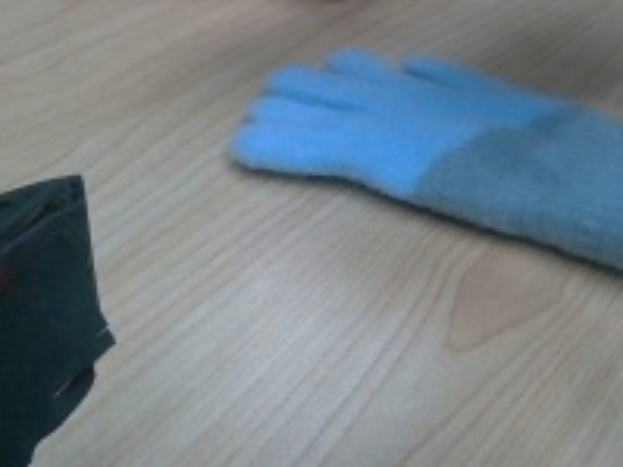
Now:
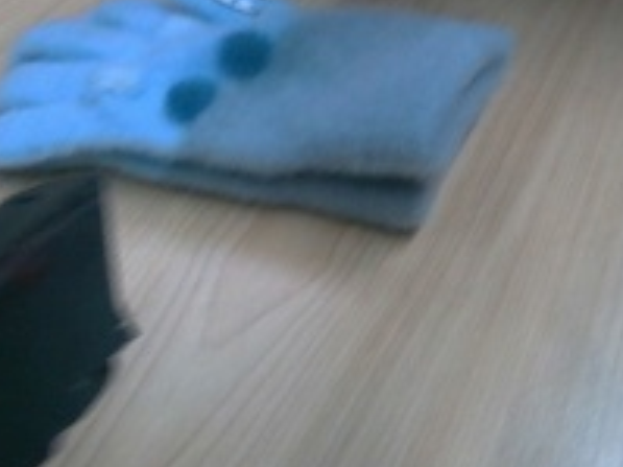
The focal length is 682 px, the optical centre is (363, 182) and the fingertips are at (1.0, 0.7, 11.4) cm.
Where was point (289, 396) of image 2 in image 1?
[531, 406]
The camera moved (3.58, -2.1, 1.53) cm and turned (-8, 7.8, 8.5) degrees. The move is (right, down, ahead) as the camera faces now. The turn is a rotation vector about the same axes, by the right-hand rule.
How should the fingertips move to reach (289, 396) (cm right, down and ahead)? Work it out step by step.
In image 1: (531, 406)
Lens distortion: small
With the camera's turn undone = (531, 406) rotated by (8, -7.8, -8.5) degrees = (454, 282)
Disparity in x = 454 - 289 = 165 px
Pixels from centre = 454 - 363 = 91 px
Depth = (focal length * move right - pixels from centre * move ahead) / disparity = (682 * 3.58 - 91 * 1.53) / 165 = (2441.56 - 139.23) / 165 = 2302.33 / 165 = 14.0 cm
Right of the camera = (x - centre x) * depth / focal length = (289 - 363) * 14.0 / 682 = -1.5 cm
Down from the camera = (y - centre y) * depth / focal length = (396 - 182) * 14.0 / 682 = 4.4 cm
From the fingertips = (right, down, depth) - fingertips = (-1.5, 4.4, 14.0) - (1.0, 0.7, 11.4) = (-2.5, 3.7, 2.6) cm
Between the fingers? no
